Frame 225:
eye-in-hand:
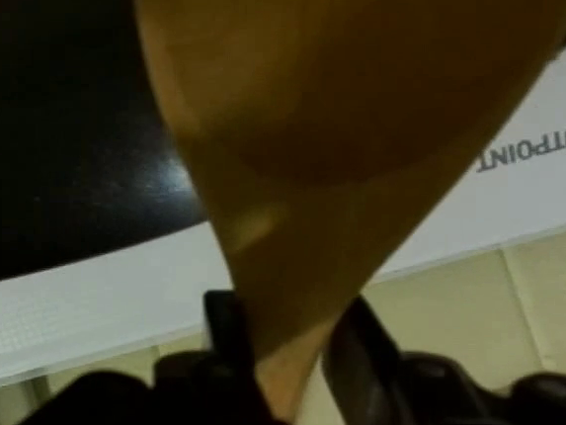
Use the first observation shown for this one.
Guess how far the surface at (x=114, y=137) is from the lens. About 0.214 metres
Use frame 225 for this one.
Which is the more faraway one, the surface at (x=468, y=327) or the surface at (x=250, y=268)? The surface at (x=468, y=327)
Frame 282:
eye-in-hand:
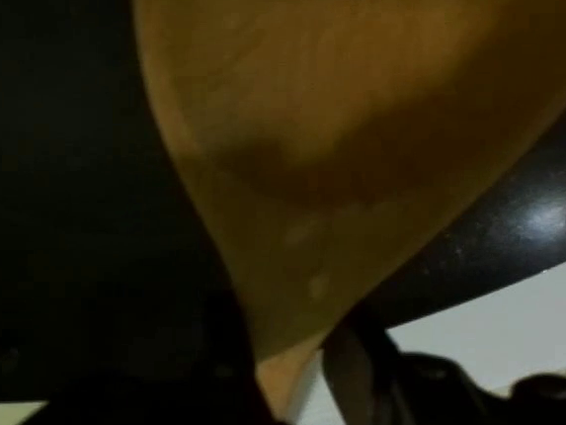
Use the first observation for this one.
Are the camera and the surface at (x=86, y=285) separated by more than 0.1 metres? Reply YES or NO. YES
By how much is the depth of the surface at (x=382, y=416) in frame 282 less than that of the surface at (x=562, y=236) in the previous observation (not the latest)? 0.210 metres
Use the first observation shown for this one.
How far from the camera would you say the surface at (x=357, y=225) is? About 0.150 metres
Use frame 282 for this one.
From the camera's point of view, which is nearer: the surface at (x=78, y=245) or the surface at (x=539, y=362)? The surface at (x=78, y=245)
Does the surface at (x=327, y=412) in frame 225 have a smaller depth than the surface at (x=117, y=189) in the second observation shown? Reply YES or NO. NO
